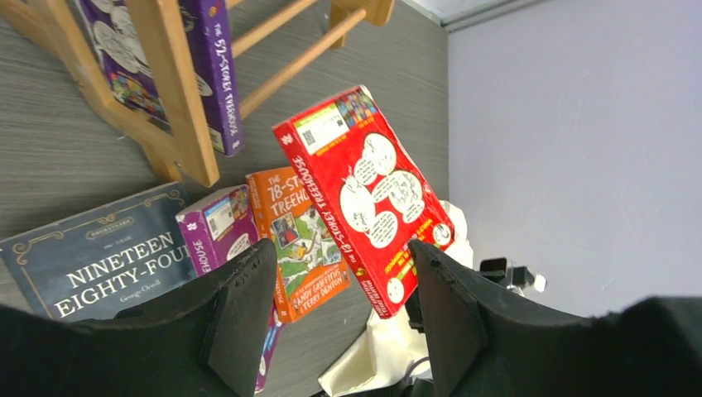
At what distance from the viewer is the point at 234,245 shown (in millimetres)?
382

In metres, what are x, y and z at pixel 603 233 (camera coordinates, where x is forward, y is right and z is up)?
(0.668, 0.478, -0.062)

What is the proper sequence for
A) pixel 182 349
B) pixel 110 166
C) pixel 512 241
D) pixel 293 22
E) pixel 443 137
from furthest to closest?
pixel 443 137 > pixel 512 241 > pixel 293 22 > pixel 110 166 > pixel 182 349

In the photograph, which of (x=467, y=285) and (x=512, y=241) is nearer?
(x=467, y=285)

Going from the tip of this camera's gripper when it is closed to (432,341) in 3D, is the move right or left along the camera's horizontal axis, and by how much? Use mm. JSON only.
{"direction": "right", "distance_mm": 29}

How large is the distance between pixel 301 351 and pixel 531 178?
1.886ft

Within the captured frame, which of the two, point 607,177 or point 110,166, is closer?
point 110,166

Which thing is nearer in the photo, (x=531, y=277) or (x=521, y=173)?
(x=531, y=277)

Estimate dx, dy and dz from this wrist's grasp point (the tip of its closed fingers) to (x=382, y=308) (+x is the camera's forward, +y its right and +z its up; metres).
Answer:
(0.172, 0.031, -0.079)

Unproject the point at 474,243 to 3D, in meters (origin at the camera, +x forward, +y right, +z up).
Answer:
(0.838, 0.291, -0.101)

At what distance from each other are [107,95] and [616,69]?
79.8cm

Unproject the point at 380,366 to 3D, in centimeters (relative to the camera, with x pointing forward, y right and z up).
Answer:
(60.0, 5.0, -28.0)

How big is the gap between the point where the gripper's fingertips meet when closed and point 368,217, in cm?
17.9

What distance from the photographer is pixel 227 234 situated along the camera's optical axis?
368mm

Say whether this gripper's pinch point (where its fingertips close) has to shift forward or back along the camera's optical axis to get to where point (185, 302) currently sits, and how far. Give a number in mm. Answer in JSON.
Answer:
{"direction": "back", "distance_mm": 71}

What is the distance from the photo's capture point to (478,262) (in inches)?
32.81

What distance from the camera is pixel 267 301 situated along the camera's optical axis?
0.422 ft

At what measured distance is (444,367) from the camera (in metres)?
0.099

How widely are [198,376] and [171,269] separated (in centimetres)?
32.7

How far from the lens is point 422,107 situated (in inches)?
30.46

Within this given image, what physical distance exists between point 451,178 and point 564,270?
0.310 metres

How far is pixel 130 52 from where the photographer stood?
277mm

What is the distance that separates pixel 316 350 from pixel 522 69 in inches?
27.54

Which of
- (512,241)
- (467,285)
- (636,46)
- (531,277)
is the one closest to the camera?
(467,285)

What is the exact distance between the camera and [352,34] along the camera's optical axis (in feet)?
2.021

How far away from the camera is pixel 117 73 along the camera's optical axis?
0.315 metres
